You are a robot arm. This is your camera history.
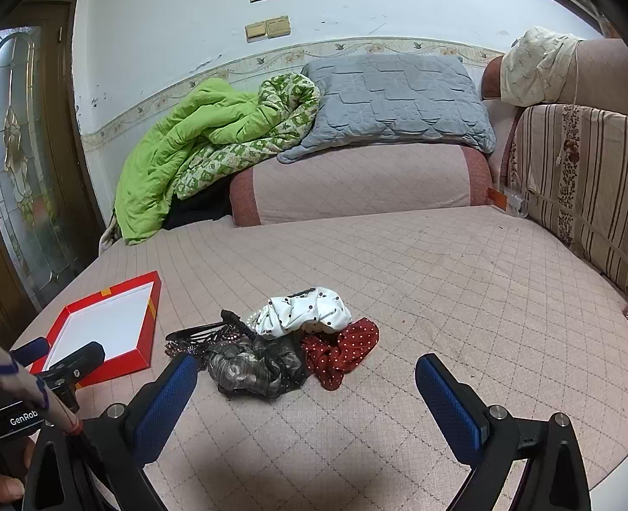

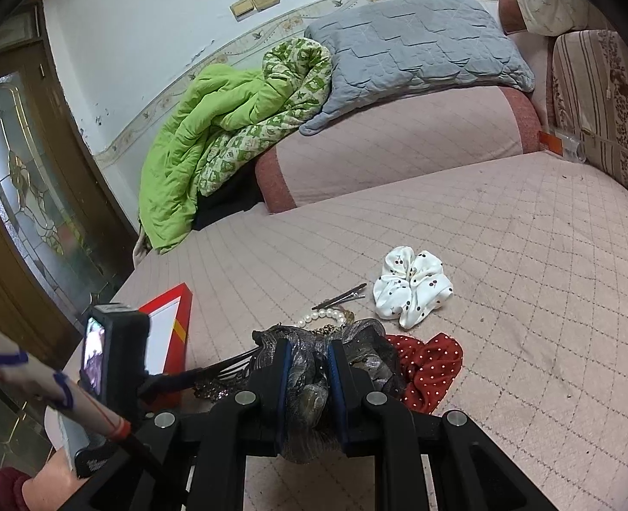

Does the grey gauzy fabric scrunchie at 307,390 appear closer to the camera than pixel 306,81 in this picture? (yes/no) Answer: Yes
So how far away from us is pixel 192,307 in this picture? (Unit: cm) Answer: 42.3
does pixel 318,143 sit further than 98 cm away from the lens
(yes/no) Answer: No
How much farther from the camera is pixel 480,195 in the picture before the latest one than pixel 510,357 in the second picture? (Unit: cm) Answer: 48.8
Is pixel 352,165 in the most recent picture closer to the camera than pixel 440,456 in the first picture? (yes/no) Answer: No
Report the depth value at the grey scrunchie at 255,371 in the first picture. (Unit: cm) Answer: 19.1
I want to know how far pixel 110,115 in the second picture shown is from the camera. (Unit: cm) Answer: 87.4
